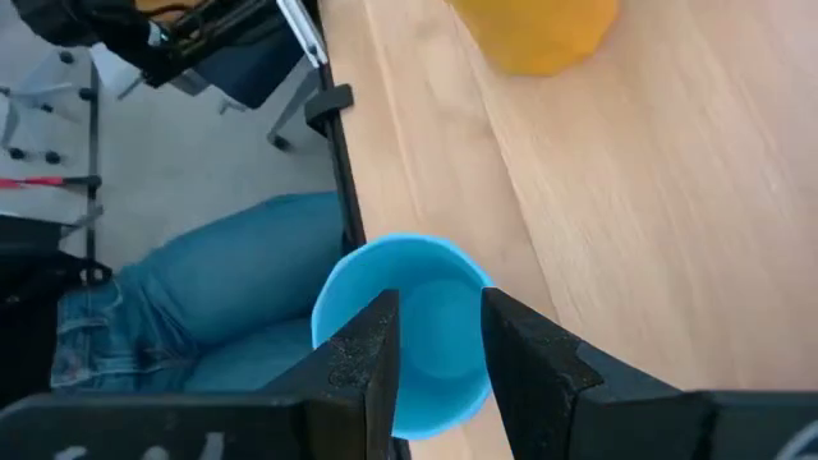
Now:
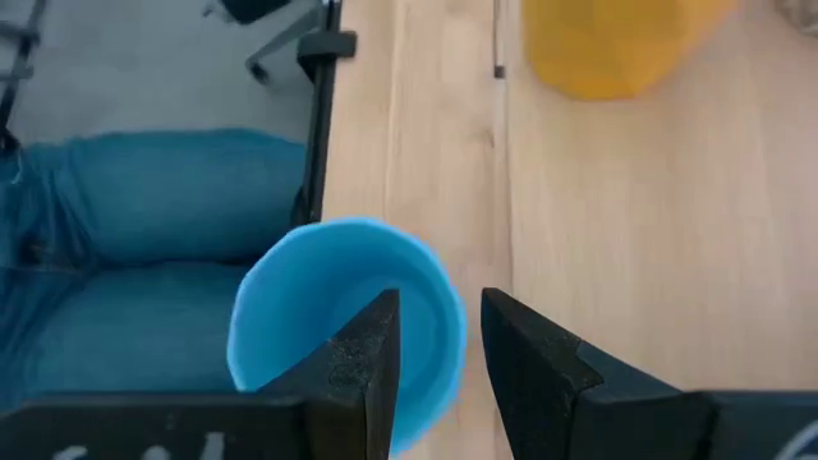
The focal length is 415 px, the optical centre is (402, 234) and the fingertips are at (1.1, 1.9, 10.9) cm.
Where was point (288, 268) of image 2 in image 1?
[346, 294]
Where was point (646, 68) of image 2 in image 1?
[586, 31]
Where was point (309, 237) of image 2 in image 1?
[355, 261]
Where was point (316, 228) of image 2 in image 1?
[358, 252]
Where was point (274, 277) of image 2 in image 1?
[337, 305]
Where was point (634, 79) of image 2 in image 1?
[580, 43]
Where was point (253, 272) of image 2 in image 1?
[318, 306]
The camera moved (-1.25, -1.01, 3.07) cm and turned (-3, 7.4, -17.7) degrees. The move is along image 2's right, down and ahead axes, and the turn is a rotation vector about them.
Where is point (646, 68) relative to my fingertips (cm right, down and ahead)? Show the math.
Match in image 1: (586, 31)
Lens distortion: small
With the camera's turn undone = (586, 31) rotated by (3, -7.4, 17.7) degrees = (582, 72)
Disparity in x = 582 - 646 = -64 px
Pixels from centre = 582 - 402 = 180 px
Depth = (focal length * move right - pixels from centre * move ahead) / disparity = (415 * (-1.25) - 180 * 3.07) / (-64) = (-518.75 - 552.6) / (-64) = -1071.35 / (-64) = 16.7 cm
Right of the camera = (x - centre x) * depth / focal length = (646 - 402) * 16.7 / 415 = 9.8 cm
Down from the camera = (y - centre y) * depth / focal length = (68 - 234) * 16.7 / 415 = -6.7 cm
Offset = (right, down, depth) - fingertips = (9.8, -6.7, 16.7) - (1.1, 1.9, 10.9) = (8.7, -8.6, 5.8) cm
Would closing now pinch that exact spot? no
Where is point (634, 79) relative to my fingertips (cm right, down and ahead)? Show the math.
Match in image 1: (580, 43)
Lens distortion: small
With the camera's turn undone = (580, 43) rotated by (3, -7.4, 17.7) degrees = (574, 81)
Disparity in x = 574 - 634 = -60 px
Pixels from centre = 574 - 402 = 172 px
Depth = (focal length * move right - pixels from centre * move ahead) / disparity = (415 * (-1.25) - 172 * 3.07) / (-60) = (-518.75 - 528.04) / (-60) = -1046.79 / (-60) = 17.4 cm
Right of the camera = (x - centre x) * depth / focal length = (634 - 402) * 17.4 / 415 = 9.7 cm
Down from the camera = (y - centre y) * depth / focal length = (79 - 234) * 17.4 / 415 = -6.5 cm
Offset = (right, down, depth) - fingertips = (9.7, -6.5, 17.4) - (1.1, 1.9, 10.9) = (8.6, -8.4, 6.5) cm
Would closing now pinch that exact spot? no
